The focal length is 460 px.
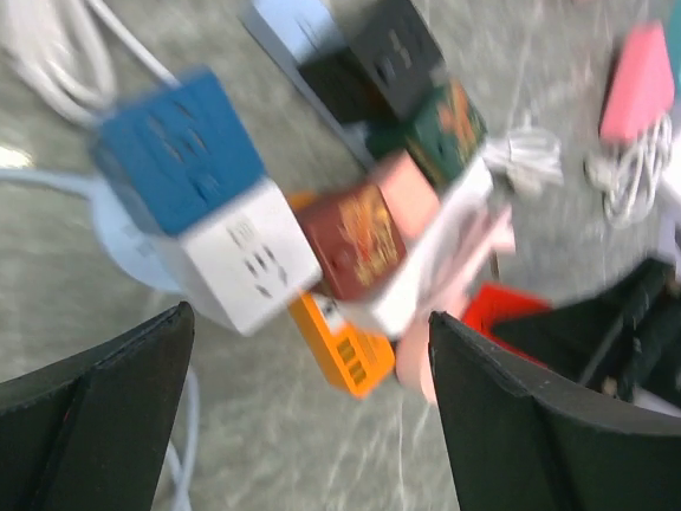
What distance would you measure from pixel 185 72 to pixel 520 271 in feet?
1.30

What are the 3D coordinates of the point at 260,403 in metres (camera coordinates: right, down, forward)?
(-0.059, 0.110, 0.340)

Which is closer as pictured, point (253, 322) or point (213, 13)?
point (253, 322)

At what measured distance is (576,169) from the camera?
1.861 ft

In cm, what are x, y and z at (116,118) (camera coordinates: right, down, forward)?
(-9.4, -5.7, 19.1)

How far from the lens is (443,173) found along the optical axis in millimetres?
315

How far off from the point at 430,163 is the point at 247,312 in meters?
0.16

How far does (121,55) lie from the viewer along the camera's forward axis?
0.27 meters

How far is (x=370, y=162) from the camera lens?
0.37 meters

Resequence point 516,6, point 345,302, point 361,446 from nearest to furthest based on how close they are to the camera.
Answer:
1. point 345,302
2. point 361,446
3. point 516,6

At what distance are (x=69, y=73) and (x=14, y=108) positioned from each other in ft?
0.15

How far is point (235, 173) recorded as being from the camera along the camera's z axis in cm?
22.0

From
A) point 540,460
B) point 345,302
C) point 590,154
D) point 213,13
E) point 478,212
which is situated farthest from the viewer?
point 590,154

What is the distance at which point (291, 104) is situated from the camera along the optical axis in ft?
1.11

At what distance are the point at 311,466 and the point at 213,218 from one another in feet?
0.81

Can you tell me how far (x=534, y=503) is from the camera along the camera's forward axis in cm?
7.2

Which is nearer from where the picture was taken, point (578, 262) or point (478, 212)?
point (478, 212)

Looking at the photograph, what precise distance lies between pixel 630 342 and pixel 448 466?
24.7 centimetres

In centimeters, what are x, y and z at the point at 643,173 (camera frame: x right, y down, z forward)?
(39.4, -10.7, 60.8)

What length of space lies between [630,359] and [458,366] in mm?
239

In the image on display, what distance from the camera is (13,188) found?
24.4cm

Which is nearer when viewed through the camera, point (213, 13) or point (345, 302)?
point (345, 302)

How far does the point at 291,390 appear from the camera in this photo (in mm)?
355
